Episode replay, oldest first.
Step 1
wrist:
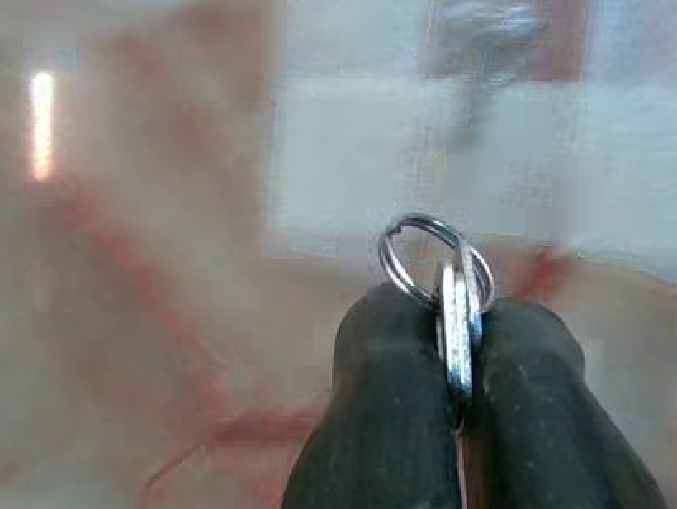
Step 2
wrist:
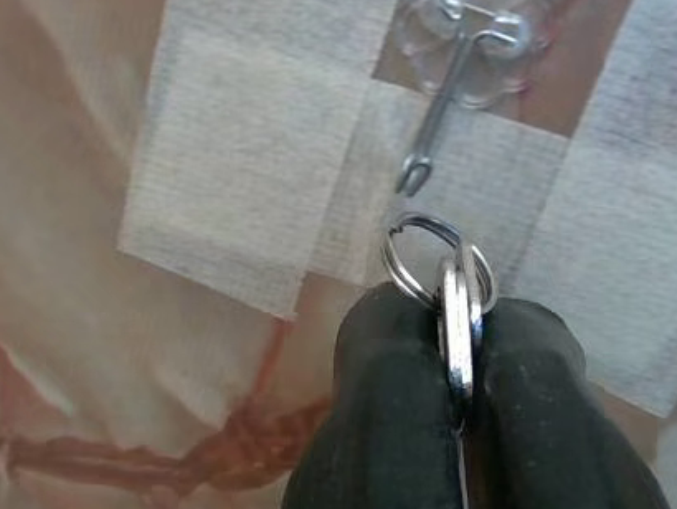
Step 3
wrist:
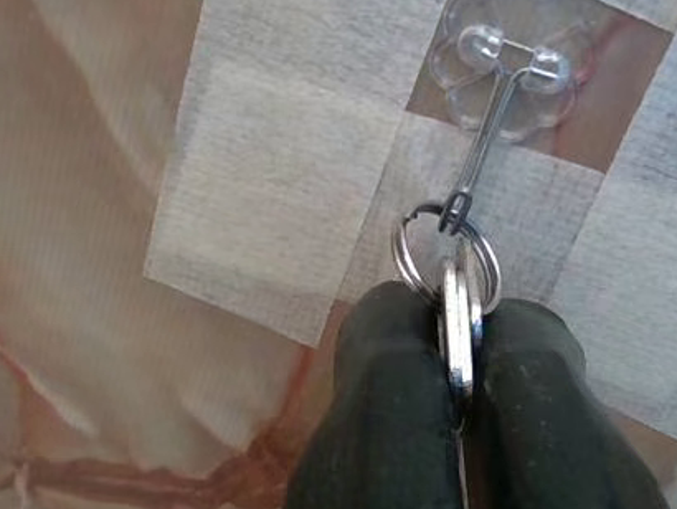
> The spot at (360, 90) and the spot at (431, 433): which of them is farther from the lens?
spot at (360, 90)
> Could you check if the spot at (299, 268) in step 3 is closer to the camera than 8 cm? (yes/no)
No.
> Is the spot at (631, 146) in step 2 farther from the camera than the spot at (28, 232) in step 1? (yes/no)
No.
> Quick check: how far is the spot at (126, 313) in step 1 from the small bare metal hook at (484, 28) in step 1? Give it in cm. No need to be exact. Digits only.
13
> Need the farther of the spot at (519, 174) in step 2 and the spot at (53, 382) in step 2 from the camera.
spot at (53, 382) in step 2
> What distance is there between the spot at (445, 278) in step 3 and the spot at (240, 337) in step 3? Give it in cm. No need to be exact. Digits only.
4
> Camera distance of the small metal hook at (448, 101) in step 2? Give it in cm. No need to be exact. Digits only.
10
